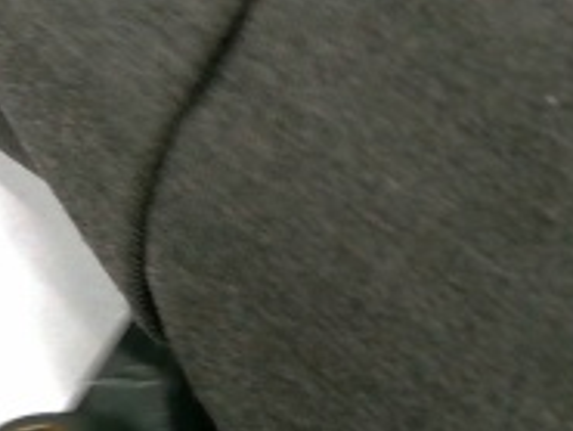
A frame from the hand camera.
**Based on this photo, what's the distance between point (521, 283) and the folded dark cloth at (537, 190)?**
0.9 cm

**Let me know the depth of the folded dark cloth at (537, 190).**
6.3 cm

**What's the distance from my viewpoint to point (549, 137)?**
6.3 cm

